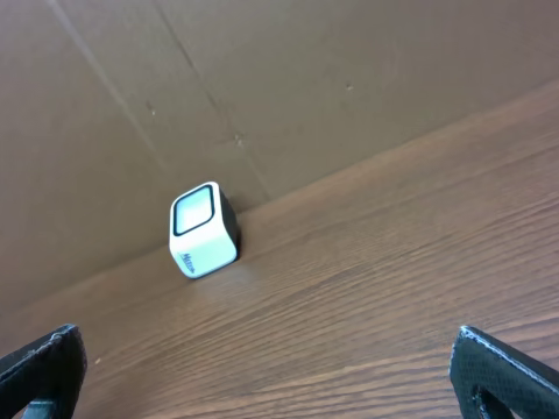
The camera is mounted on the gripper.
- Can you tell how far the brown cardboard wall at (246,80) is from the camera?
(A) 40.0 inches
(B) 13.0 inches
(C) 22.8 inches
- C
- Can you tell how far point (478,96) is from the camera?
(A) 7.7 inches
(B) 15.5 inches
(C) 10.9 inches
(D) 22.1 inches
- D
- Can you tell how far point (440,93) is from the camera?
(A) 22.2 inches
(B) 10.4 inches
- A
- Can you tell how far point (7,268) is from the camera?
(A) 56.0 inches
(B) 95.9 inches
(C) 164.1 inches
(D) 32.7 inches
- D
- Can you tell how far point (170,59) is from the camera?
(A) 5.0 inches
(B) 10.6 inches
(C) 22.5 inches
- C
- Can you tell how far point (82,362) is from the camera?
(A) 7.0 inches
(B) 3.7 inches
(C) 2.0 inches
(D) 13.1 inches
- B
